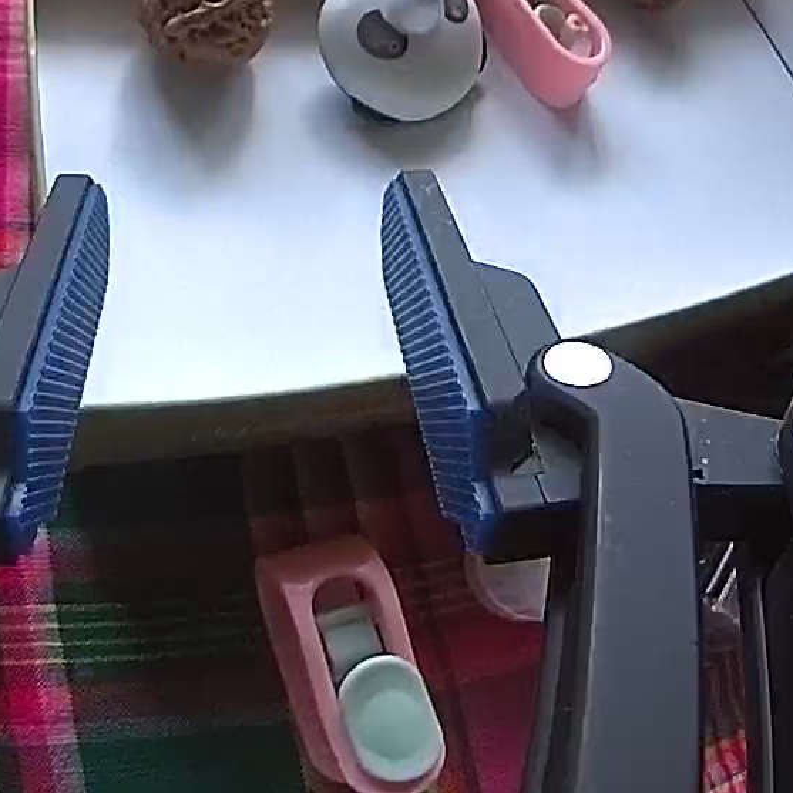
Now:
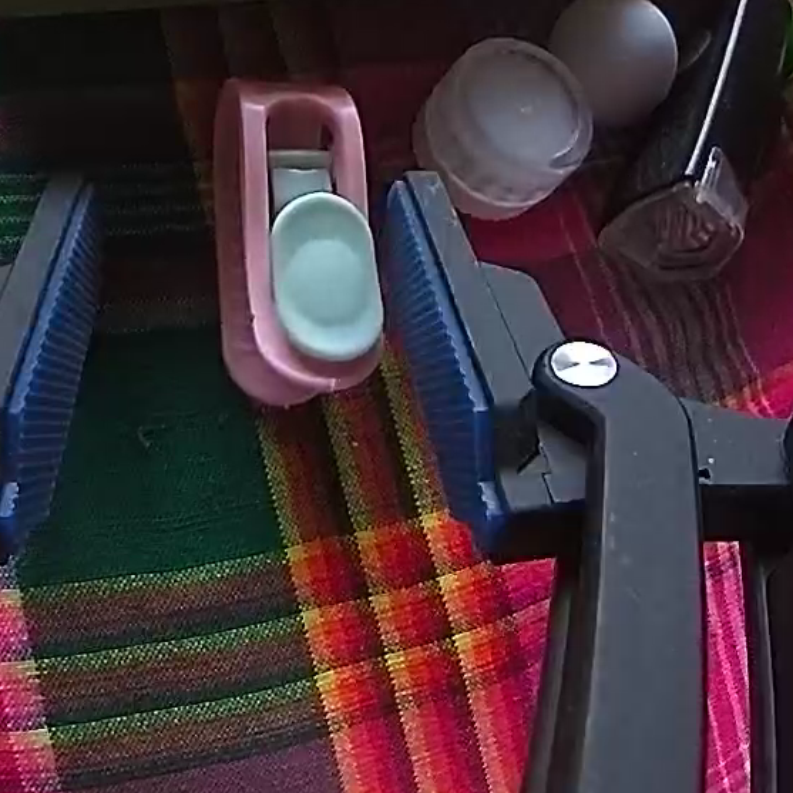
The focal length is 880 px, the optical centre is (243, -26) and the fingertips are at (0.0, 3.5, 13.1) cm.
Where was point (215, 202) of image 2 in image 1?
[276, 647]
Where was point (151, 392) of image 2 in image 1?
[212, 779]
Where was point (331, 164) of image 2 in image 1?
[386, 628]
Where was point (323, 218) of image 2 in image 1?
[387, 675]
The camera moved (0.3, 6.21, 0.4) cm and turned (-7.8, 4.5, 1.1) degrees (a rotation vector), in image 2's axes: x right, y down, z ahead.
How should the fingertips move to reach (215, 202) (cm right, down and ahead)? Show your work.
Match in image 1: (276, 647)
Lens distortion: too large to triangulate
Depth ≈ 13.4 cm
Right of the camera = (x - centre x) * depth / focal length = (215 - 243) * 13.4 / 880 = -0.4 cm
Down from the camera = (y - centre y) * depth / focal length = (202 - (-26)) * 13.4 / 880 = 3.5 cm
From the fingertips = (right, down, depth) - fingertips = (-0.4, 3.5, 13.4) - (0.0, 3.5, 13.1) = (-0.4, 0.0, 0.3) cm
Between the fingers? yes
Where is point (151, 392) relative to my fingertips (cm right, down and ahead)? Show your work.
Match in image 1: (212, 779)
Lens distortion: too large to triangulate
Depth ≈ 11.5 cm
Right of the camera ≈ -1.3 cm
Down from the camera ≈ 6.0 cm
From the fingertips = (right, down, depth) - fingertips = (-1.3, 6.0, 11.5) - (0.0, 3.5, 13.1) = (-1.3, 2.5, -1.6) cm
Between the fingers? no
